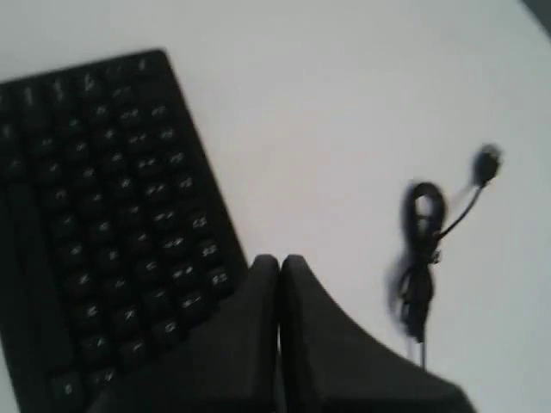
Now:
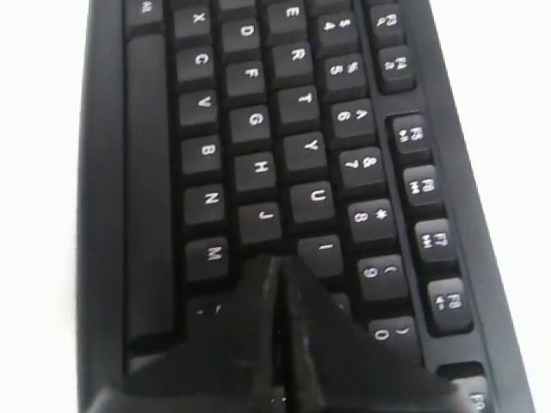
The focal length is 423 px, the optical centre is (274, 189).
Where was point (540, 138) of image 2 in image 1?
[277, 200]
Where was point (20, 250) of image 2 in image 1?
out of view
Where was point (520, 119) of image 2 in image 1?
[265, 190]
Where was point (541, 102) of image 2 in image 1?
[276, 178]
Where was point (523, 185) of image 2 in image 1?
[269, 229]
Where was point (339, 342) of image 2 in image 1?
on the gripper
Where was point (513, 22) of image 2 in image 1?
[257, 131]
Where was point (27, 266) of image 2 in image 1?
out of view
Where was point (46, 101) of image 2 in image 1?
out of view
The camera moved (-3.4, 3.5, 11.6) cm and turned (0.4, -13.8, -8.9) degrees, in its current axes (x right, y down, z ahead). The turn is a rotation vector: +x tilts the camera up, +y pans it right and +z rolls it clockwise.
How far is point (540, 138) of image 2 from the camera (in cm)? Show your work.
Same point in image 1: (277, 200)
Lens distortion: small
Without the rotation = (277, 200) rotated by (-0.4, 13.8, 8.9) degrees = (379, 212)
Disparity in x = 379 - 540 = -161 px
Pixels from centre = 379 - 274 = 105 px
Depth = (focal length * move right - pixels from centre * move ahead) / disparity = (423 * (-3.4) - 105 * 11.6) / (-161) = (-1438.2 - 1218) / (-161) = -2656.2 / (-161) = 16.5 cm
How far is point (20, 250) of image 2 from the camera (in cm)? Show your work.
Same point in image 1: out of view, so can't triangulate
Depth ~ 16.8 cm
